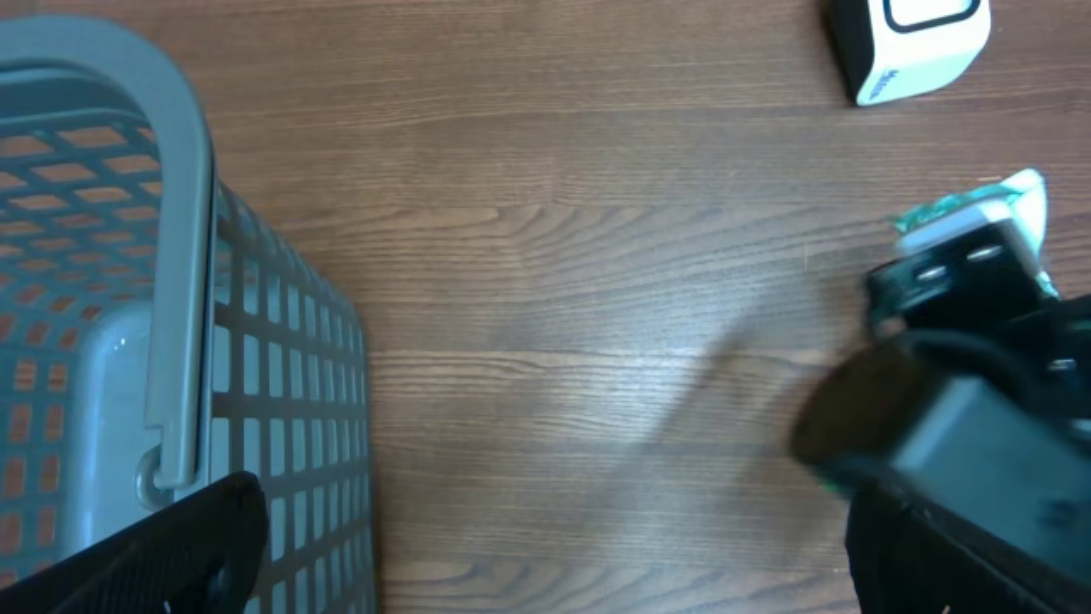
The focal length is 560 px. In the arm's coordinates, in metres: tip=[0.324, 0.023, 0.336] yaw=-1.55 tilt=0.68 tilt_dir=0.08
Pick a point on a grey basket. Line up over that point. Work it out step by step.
Grey basket: at (183, 377)
Spot straight below the gripper: (565, 449)
Offset right in the picture ~ -0.113 m
Offset up in the picture ~ 0.026 m
Picture right, in the arm's axes = (cos(yaw), sin(yaw)) = (cos(-1.55), sin(-1.55)) = (0.021, -1.000)
Picture up, in the arm's axes = (-sin(yaw), cos(yaw)) = (1.000, 0.021)
Move = offset right * picture right + offset up * picture up = -0.113 * (0.021, -1.000) + 0.026 * (1.000, 0.021) = (0.024, 0.114) m
Target = tip + move = (0.324, 0.023) + (0.024, 0.114) = (0.348, 0.137) m
Distance to move = sqrt(0.024**2 + 0.114**2) = 0.116 m
Lined up already (within 0.02 m)? 0.116 >= 0.02, so no
